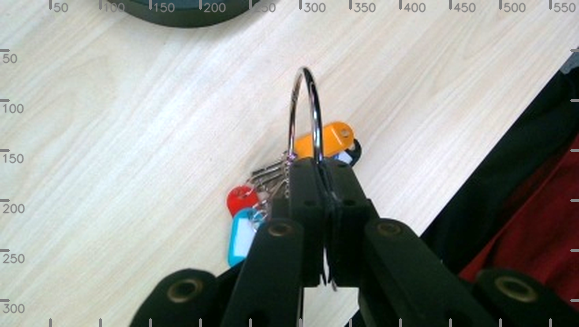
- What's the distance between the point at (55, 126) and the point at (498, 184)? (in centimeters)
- 38.5 cm
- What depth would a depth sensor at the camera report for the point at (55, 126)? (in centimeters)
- 18.4 cm
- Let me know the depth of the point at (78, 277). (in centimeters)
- 19.3 cm
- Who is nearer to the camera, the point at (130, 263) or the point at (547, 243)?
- the point at (130, 263)
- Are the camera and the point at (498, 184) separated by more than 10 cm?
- yes
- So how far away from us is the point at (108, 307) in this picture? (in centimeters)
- 19.8 cm
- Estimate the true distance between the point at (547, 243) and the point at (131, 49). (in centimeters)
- 38.1 cm
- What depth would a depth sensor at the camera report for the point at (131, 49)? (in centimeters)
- 18.9 cm
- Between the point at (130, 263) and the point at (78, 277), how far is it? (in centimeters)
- 3.3 cm
